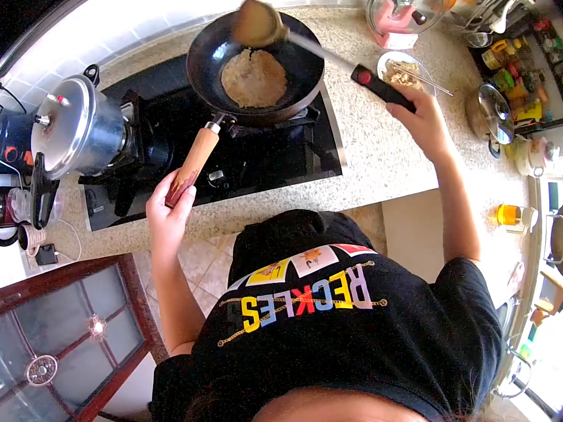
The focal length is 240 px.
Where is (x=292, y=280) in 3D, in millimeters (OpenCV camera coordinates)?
(12, 70, 233)

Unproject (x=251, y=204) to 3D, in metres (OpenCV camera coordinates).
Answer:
(-0.073, -0.017, 0.570)

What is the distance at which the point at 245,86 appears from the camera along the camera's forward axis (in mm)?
485

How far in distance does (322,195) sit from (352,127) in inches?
7.81

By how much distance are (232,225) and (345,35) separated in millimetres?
657

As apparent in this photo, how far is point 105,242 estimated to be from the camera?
554 mm

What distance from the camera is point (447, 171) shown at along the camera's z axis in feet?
0.851

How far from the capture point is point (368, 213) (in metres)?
1.330

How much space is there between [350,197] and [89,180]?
0.747 m

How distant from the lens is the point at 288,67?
19.04 inches

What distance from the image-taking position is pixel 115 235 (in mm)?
553

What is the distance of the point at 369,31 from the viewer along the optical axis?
0.562 meters

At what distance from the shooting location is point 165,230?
31.6 cm

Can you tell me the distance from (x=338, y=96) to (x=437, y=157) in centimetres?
37.6

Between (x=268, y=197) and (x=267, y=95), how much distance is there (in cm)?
24.1

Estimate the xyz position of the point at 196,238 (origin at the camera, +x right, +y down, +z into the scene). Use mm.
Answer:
(-213, 70, 566)

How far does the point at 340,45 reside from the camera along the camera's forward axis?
0.552 metres
